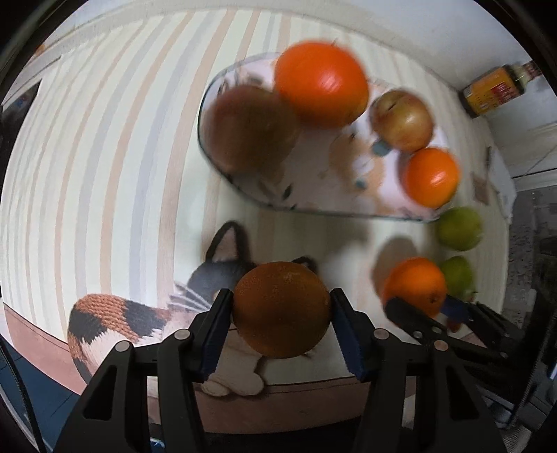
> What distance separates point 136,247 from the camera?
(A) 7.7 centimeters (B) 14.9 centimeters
B
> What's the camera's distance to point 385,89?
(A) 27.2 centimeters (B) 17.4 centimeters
B
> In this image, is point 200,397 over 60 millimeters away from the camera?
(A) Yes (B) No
A
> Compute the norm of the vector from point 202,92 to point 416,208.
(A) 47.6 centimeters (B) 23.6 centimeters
B
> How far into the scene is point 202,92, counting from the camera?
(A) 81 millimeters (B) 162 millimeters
B
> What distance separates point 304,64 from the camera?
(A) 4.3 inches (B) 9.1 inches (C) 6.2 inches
A
